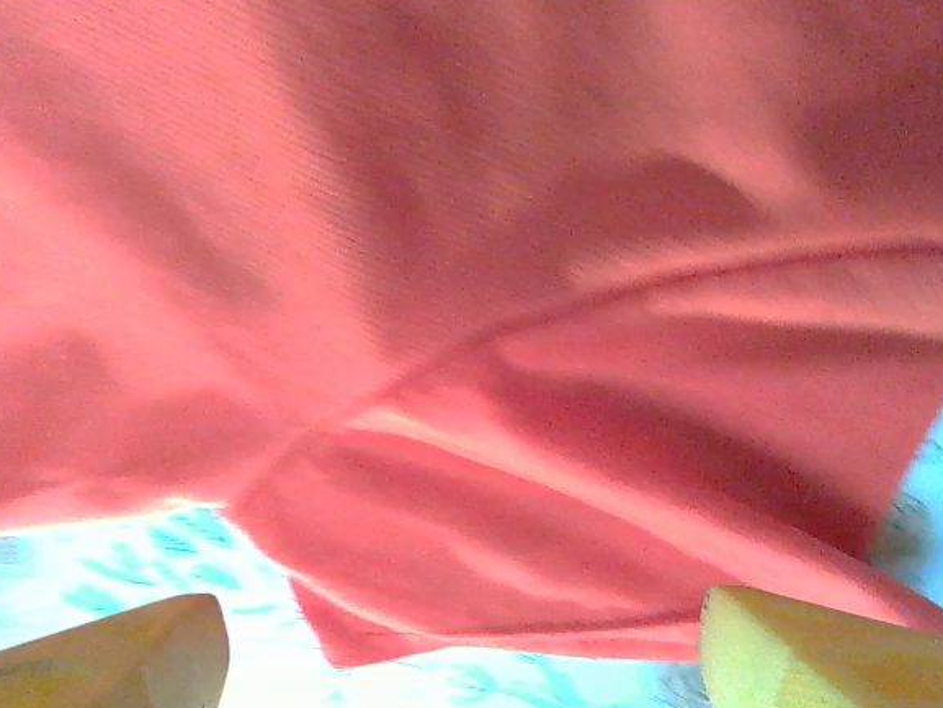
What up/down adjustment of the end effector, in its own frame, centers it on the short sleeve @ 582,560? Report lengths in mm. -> The TCP, moving up or down in the gripper's own frame to center on the short sleeve @ 582,560, needs to go 35 millimeters down.
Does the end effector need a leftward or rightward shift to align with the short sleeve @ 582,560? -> The short sleeve @ 582,560 lies to the gripper's right.
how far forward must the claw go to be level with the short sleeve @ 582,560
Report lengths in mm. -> The gripper's remaining advance to be level with the short sleeve @ 582,560 is 53 millimeters.
